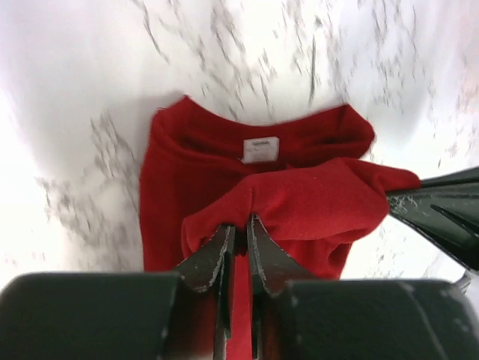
Which side of the image has the cloth at [318, 199] in it, left or right?
right
Measuring the gap starting at the gripper and ending at the marble, which direction would the ruler point, from the camera's view, right or left?
left
If the hand sits mid-frame, which side of it, left or right, has more room to spare because of the marble?
right
